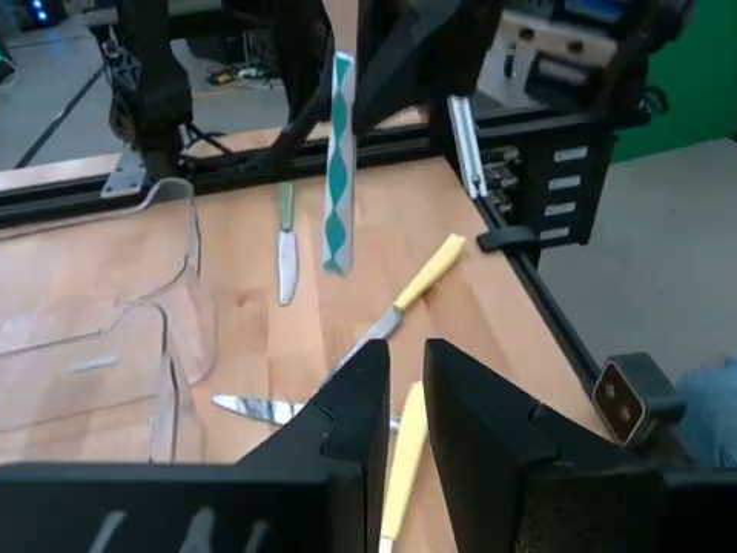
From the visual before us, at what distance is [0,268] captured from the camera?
1.852 feet

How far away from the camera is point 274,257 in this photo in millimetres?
528

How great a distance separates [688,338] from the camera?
134.5 cm

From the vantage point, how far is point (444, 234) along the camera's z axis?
0.531 metres

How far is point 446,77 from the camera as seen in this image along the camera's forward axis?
8.28 inches

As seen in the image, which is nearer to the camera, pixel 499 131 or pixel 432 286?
pixel 432 286

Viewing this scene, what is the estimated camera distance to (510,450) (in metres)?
0.062

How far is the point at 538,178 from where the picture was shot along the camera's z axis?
686 mm

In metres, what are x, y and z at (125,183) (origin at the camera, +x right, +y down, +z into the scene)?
(-0.322, -0.123, 0.650)

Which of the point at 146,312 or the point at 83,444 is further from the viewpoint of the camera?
the point at 83,444

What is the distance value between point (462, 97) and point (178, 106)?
1.526ft

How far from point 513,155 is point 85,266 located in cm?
55.7

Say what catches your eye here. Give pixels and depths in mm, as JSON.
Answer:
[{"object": "green-handled knife", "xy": [286, 231], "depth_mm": 559}, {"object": "yellow handle", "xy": [399, 461], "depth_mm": 325}, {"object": "yellow-handled knife", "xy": [426, 274], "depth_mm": 474}]

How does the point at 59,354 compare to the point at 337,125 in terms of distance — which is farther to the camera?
the point at 59,354

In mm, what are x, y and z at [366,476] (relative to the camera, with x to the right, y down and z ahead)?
(0, 24, 60)

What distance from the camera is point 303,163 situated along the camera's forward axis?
645 mm

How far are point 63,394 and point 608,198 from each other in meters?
1.949

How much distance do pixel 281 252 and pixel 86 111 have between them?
3.843 metres
